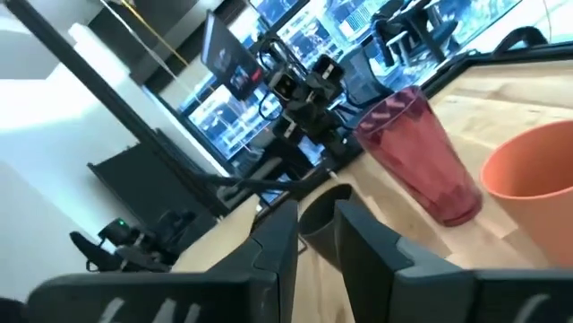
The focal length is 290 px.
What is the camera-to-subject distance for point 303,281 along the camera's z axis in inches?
18.67

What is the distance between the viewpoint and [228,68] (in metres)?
1.399

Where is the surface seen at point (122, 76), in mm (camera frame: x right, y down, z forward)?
(-2067, -1048, 3518)

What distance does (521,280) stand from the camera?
0.035 metres

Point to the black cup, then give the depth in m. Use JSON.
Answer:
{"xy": [324, 213], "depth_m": 0.336}

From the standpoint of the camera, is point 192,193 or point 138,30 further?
point 138,30

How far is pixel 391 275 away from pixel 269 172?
108.8cm

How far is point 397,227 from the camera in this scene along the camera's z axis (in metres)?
0.417

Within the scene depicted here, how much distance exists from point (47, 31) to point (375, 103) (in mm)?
2662

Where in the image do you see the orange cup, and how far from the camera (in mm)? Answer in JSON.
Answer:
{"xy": [535, 183], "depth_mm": 231}

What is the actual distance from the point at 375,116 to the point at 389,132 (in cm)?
6.9

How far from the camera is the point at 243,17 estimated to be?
348.5 centimetres

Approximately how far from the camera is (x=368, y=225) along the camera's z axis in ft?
0.272

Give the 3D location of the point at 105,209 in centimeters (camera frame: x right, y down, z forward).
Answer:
(-181.5, 45.2, 280.7)

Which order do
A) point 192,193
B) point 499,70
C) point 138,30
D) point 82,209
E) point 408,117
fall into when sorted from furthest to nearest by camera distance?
point 138,30 > point 82,209 > point 192,193 > point 499,70 > point 408,117

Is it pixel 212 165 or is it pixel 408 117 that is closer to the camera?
pixel 408 117

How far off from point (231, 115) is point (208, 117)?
303 mm

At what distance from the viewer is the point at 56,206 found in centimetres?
247.5

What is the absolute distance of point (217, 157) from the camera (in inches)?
151.01
